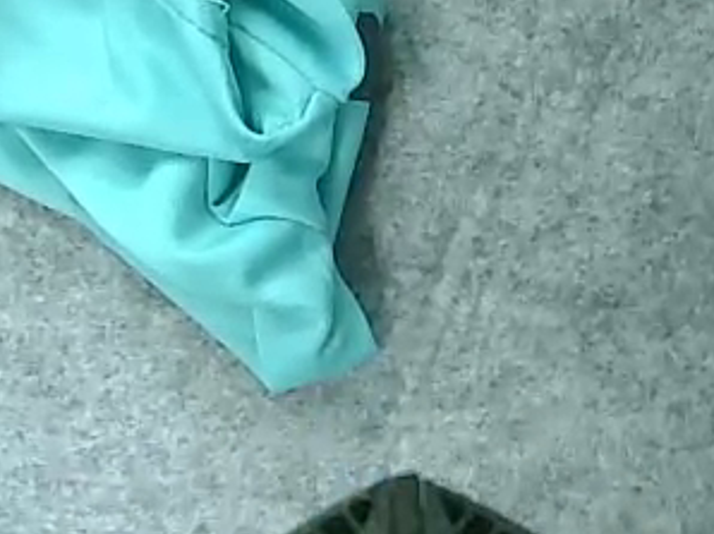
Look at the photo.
### From this vantage point, how far off is the crumpled teal shirt located at (118, 15)? No need to be exact.
0.25 m

### Work out how far the spot at (243, 326) is from the camera's viewpoint. No need to be exact.
0.26 m

### what is distance of the spot at (506, 444) to the camera
No need to be exact.
0.27 m

